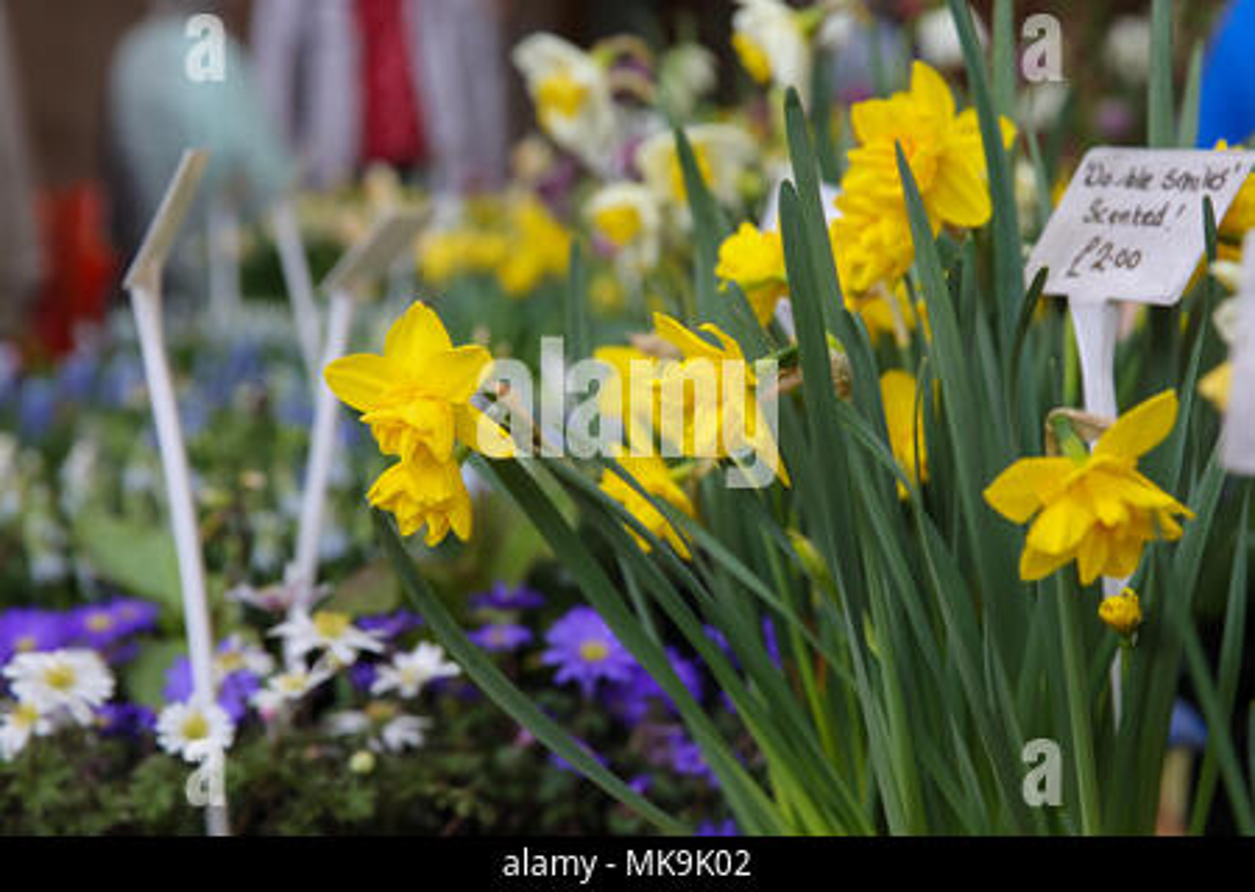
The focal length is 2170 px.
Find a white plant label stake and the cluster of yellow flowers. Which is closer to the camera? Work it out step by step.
White plant label stake: at (174, 436), depth: about 66.9 cm
Cluster of yellow flowers: at (681, 416), depth: about 51.4 cm
Compare the depths: 51.4 < 66.9
Answer: cluster of yellow flowers
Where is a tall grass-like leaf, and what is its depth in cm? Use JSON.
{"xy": [506, 687], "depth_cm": 56.8}
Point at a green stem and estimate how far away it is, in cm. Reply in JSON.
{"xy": [1077, 712], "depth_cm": 53.1}
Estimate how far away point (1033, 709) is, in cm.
56.3
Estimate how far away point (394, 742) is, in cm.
71.8
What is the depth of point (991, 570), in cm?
55.5
